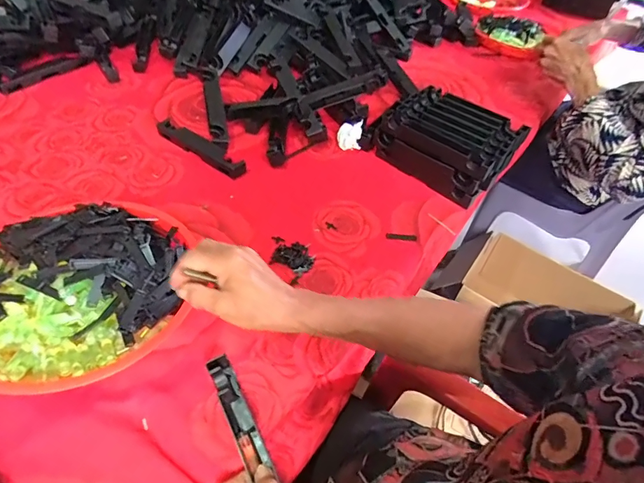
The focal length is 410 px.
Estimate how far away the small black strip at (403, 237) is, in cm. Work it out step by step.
Edges: (385, 236), (417, 238)
Physical size ≈ 4.8 cm
Size in the image = √((417 − 385)² + (238 − 236)²) = 32 px
Depth = focal length × physical size / size in the image = 410 × 4.8 / 32 = 61.5 cm
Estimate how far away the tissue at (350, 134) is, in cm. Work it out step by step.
Edges: (350, 121), (350, 150)
Physical size ≈ 5.4 cm
Size in the image = 150 − 121 = 29 px
Depth = focal length × physical size / size in the image = 410 × 5.4 / 29 = 76.3 cm
